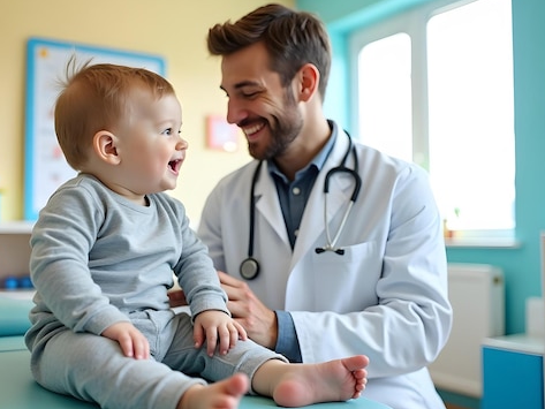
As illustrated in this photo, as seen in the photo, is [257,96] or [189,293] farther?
[257,96]

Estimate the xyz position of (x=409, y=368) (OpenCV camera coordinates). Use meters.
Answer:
(0.28, 0.34, 1.27)

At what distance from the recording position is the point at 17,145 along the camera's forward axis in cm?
320

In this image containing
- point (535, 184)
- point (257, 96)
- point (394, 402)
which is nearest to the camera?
point (394, 402)

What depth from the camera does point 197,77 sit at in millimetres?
3819

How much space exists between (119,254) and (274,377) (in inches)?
12.3

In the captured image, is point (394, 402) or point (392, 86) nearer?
point (394, 402)

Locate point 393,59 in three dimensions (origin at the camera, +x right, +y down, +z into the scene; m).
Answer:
(0.75, -0.91, 3.88)

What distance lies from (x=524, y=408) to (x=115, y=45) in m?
2.78

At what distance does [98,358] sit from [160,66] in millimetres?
3092

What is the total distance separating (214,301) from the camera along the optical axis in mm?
998

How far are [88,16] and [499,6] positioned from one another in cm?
222

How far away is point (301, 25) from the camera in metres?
1.61

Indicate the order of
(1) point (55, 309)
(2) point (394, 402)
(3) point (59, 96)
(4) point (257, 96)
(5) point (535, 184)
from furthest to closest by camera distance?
(5) point (535, 184), (4) point (257, 96), (2) point (394, 402), (3) point (59, 96), (1) point (55, 309)

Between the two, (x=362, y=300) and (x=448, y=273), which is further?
(x=448, y=273)

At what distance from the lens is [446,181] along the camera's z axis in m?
3.47

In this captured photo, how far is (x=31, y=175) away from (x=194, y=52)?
128cm

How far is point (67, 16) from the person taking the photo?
3379 mm

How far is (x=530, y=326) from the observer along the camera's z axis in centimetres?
279

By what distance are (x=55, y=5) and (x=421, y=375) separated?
9.52ft

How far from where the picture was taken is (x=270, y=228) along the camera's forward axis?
1.50 meters

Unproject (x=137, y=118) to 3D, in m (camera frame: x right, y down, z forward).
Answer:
(-0.22, -0.14, 1.00)

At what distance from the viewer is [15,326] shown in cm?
148
